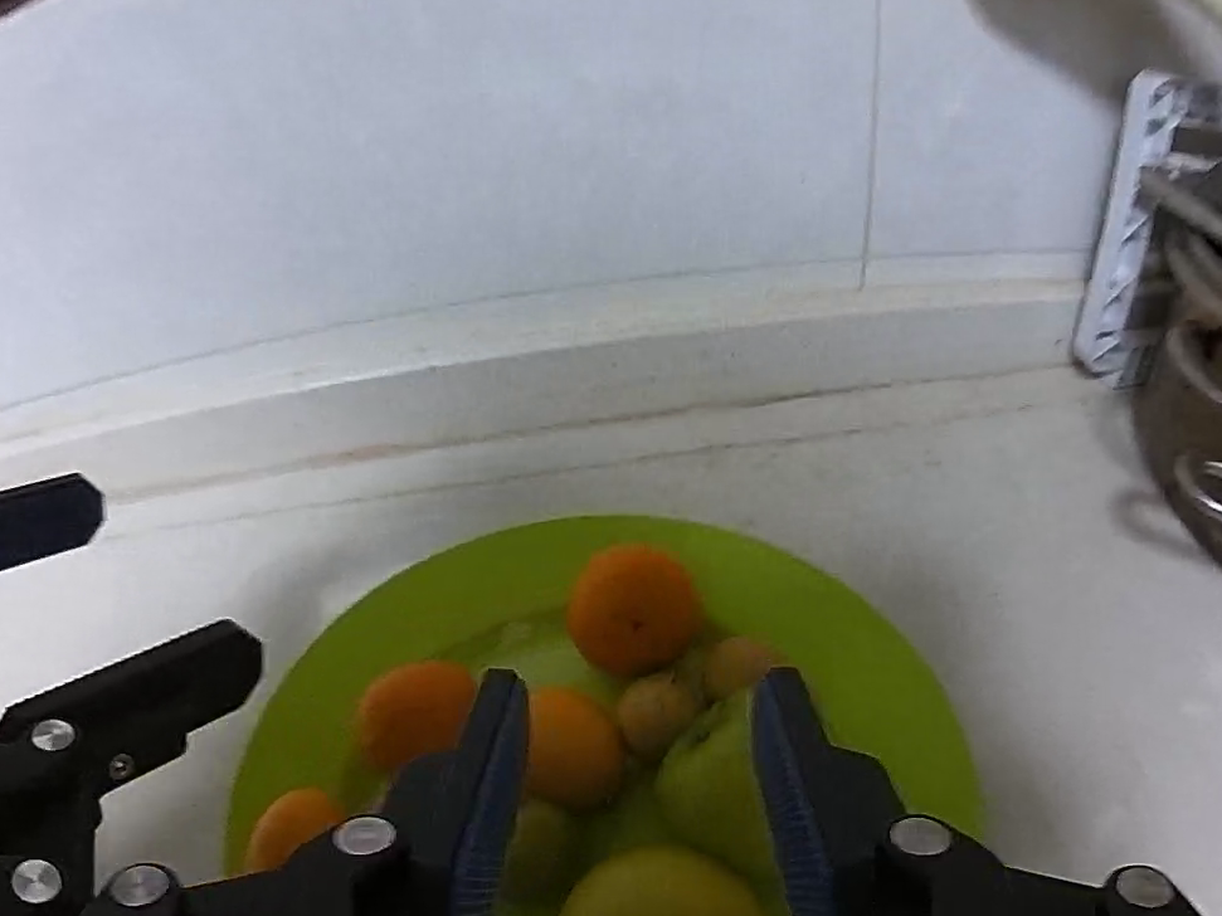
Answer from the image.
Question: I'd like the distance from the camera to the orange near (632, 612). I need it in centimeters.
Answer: 23

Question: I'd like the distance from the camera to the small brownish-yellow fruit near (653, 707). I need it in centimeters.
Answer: 22

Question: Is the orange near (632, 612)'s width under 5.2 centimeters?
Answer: yes

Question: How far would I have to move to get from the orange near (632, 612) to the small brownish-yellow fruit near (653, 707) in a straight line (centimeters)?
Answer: 3

